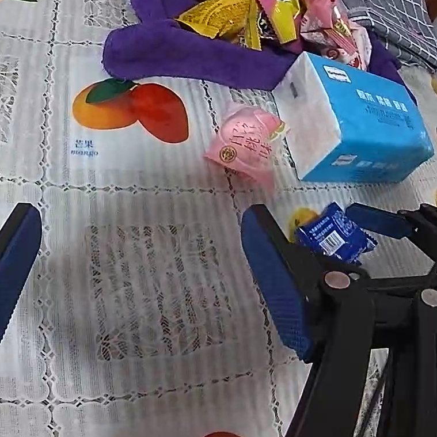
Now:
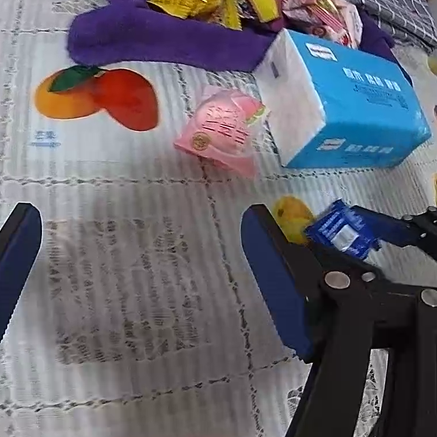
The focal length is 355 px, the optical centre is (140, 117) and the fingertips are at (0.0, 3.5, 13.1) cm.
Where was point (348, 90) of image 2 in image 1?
[361, 110]
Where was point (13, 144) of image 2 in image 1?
[53, 151]
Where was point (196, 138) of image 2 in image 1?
[224, 151]
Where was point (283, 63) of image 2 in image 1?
[302, 83]
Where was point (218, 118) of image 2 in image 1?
[243, 133]
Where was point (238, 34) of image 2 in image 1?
[259, 54]
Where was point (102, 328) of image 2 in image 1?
[140, 325]
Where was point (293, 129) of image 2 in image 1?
[311, 145]
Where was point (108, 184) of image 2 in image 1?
[144, 192]
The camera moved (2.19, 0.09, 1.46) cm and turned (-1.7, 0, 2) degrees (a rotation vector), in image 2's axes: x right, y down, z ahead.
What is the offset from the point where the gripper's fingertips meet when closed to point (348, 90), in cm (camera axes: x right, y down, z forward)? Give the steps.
Match in image 1: (361, 110)
Lens distortion: too large to triangulate
Depth by eye ≈ 21.9 cm
Right of the camera ≈ 14.7 cm
Down from the camera ≈ -2.0 cm
From the fingertips = (right, down, depth) - fingertips = (14.7, -2.0, 21.9) - (0.0, 3.5, 13.1) = (14.7, -5.5, 8.8) cm
Between the fingers? no
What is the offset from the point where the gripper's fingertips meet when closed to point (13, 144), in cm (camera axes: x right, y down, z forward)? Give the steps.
Match in image 1: (53, 151)
Lens distortion: too large to triangulate
Depth by eye ≈ 19.5 cm
Right of the camera ≈ -7.3 cm
Down from the camera ≈ 1.5 cm
From the fingertips = (right, down, depth) - fingertips = (-7.3, 1.5, 19.5) - (0.0, 3.5, 13.1) = (-7.3, -2.0, 6.4) cm
Between the fingers? no
